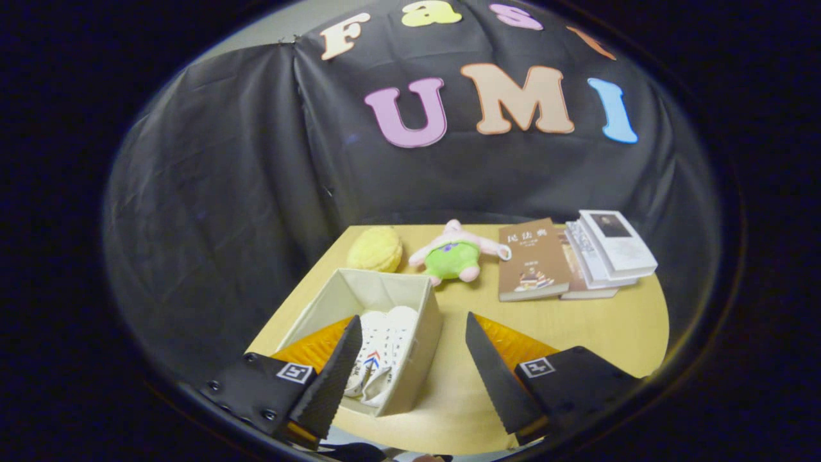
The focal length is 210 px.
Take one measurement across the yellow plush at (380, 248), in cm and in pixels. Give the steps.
Real size ≈ 16.1 cm
Endpoints: (350, 245), (403, 251)
Size in the image = sqrt((403 - 350)^2 + (251 - 245)^2) = 53 px
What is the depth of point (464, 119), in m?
0.623
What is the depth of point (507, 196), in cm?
75.9
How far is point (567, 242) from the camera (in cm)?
49.3
